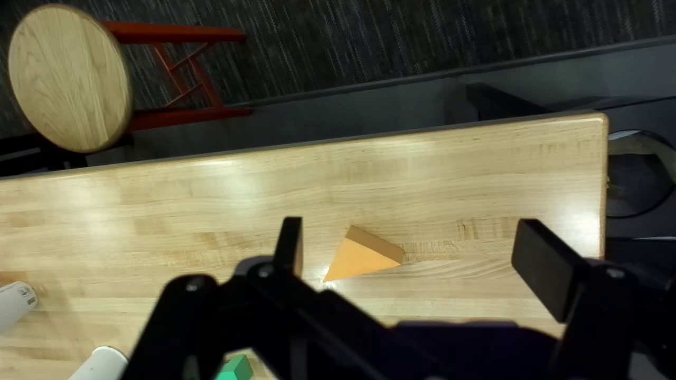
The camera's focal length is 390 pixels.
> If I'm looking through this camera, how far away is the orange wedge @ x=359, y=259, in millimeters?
around 398 mm
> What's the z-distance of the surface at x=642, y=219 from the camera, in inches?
around 27.8 in
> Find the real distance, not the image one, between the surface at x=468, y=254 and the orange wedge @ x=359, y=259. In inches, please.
around 4.6 in
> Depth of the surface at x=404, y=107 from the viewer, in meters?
around 1.137 m
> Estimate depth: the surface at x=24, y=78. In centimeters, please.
around 75.7 cm
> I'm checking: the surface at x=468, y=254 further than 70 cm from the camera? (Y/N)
N
